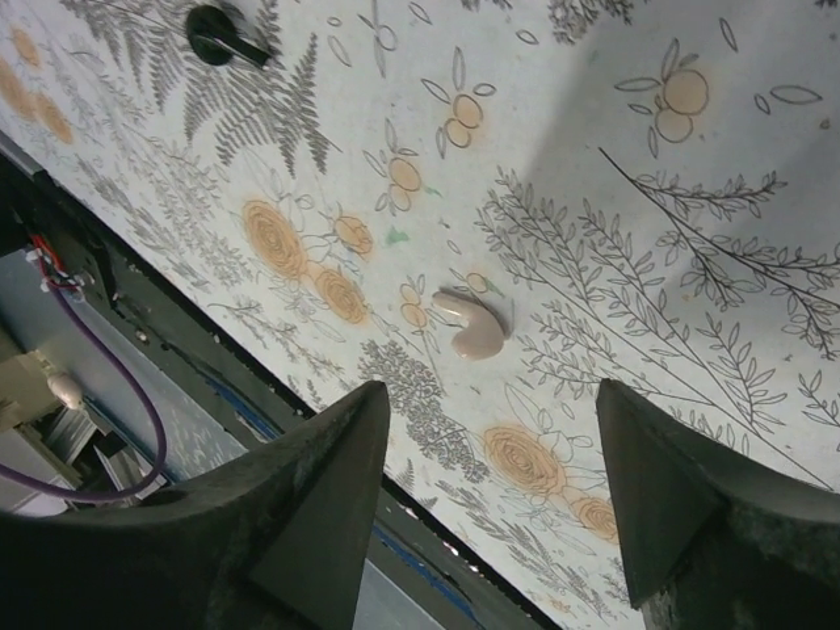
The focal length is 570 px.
Question: How far are the fingers' ends from the beige earbud?
A: 1.2 inches
B: 2.3 inches
C: 4.6 inches
D: 9.2 inches
Answer: B

